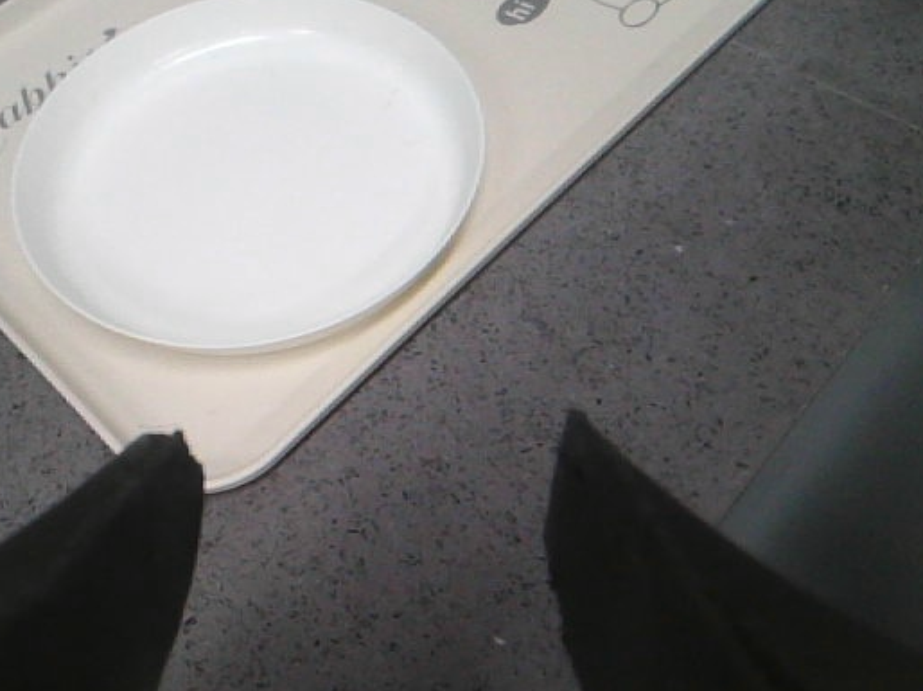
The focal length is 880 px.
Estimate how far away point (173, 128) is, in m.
0.38
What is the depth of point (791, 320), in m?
0.31
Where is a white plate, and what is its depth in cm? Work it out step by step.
Location: (252, 169)
Endpoints: (17, 221), (482, 121)
Apparent size = √((482 − 17)² + (221 − 121)²) = 476 px
Real size ≈ 18.3 cm
Distance from the camera = focal length × real size / apparent size = 880 × 18.3 / 476 = 33.8 cm
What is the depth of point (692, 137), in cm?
35.5
